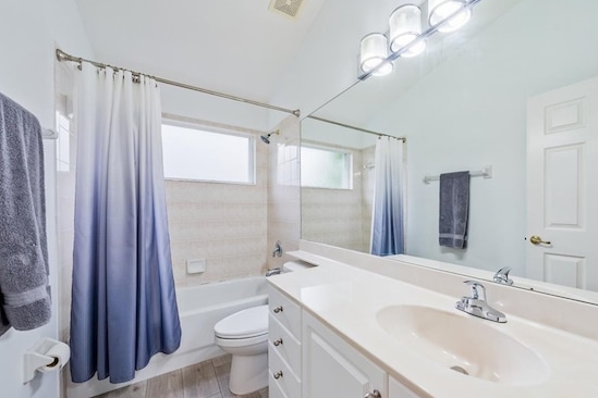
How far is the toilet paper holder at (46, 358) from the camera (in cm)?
108.4
